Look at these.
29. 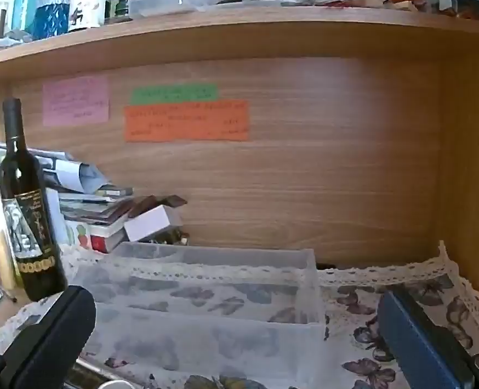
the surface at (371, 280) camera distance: 17.9 inches.
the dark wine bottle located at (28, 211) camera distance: 15.3 inches.
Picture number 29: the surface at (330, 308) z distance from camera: 15.9 inches.
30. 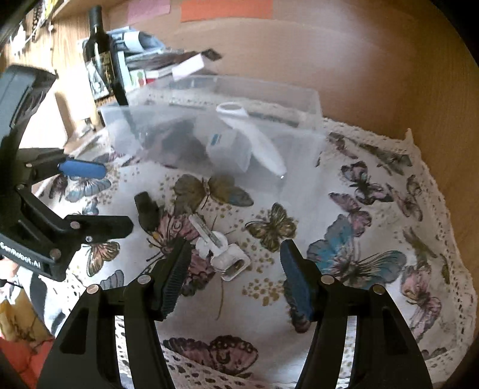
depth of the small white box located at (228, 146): 5.8 inches.
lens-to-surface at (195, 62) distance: 11.0 inches.
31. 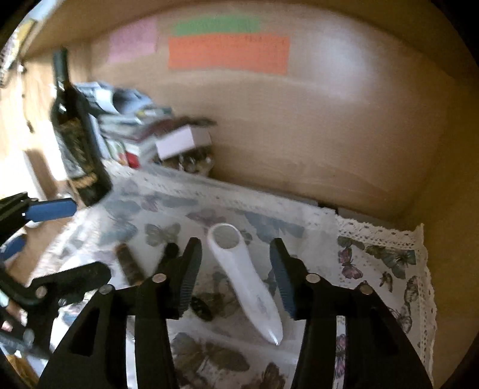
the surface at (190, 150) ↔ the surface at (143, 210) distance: 4.8 inches.
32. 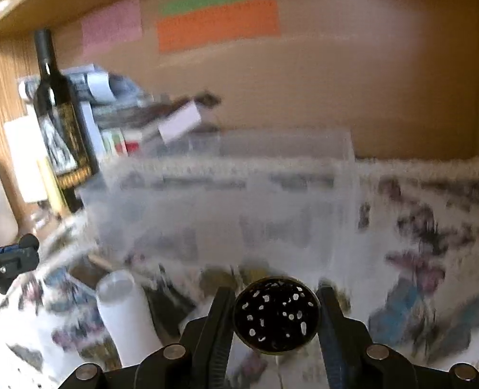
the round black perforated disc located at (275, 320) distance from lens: 3.9 inches.
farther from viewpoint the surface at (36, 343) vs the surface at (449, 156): The surface at (449, 156).
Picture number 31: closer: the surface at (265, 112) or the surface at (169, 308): The surface at (169, 308).
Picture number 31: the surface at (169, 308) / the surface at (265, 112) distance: 11.3 inches.
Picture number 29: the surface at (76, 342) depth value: 3.4 inches.
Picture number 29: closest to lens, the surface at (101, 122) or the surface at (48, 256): The surface at (48, 256).
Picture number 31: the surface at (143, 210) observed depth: 10.4 inches.
